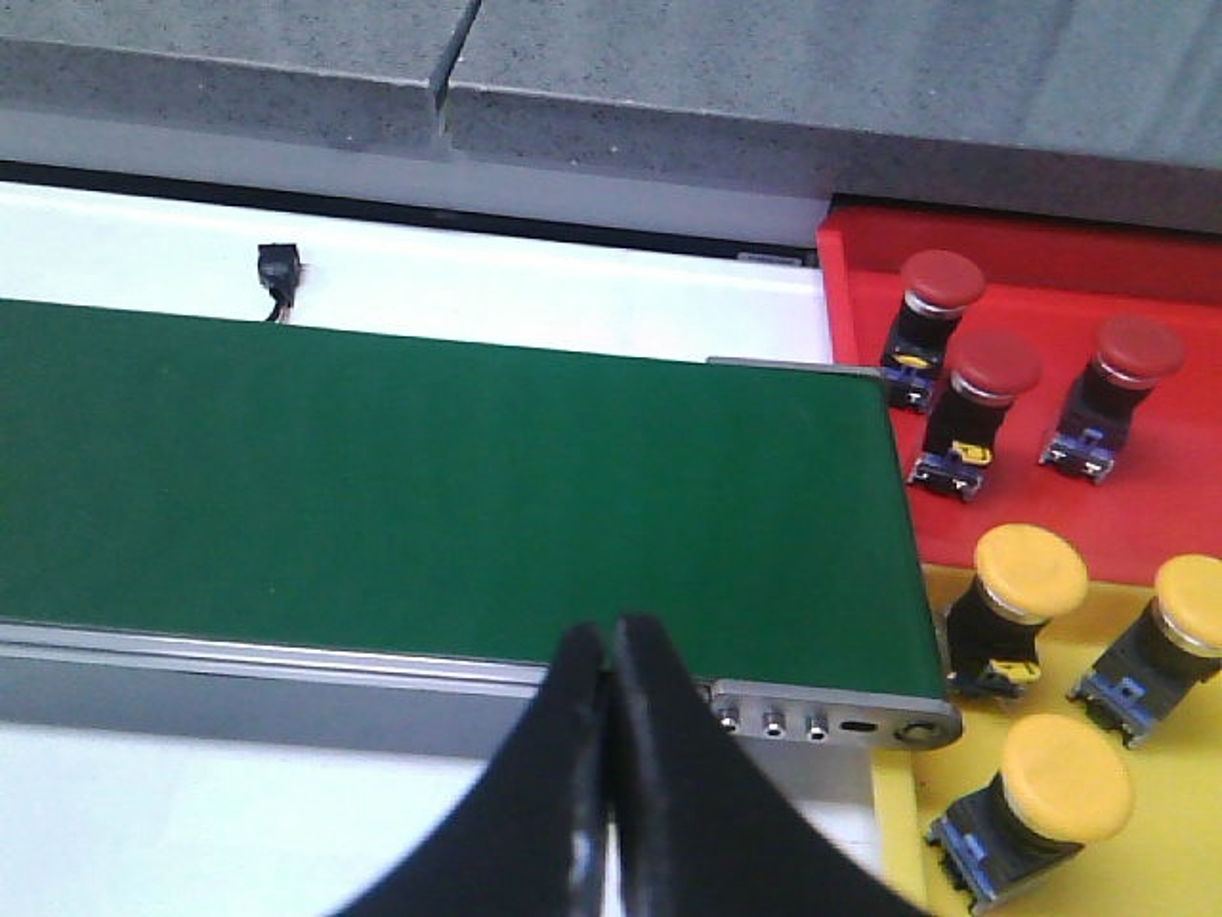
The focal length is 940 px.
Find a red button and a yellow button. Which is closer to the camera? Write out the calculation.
Red button: pixel (944, 277), depth ≈ 43.5 cm
Yellow button: pixel (1066, 782), depth ≈ 27.3 cm
Compare the depths: 27.3 < 43.5
Answer: yellow button
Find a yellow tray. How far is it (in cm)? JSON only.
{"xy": [1156, 870], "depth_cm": 33.2}
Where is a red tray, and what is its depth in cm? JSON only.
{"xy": [1058, 276], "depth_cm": 55.0}
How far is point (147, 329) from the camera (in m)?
0.388
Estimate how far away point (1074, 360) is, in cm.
51.6
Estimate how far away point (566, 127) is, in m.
0.502
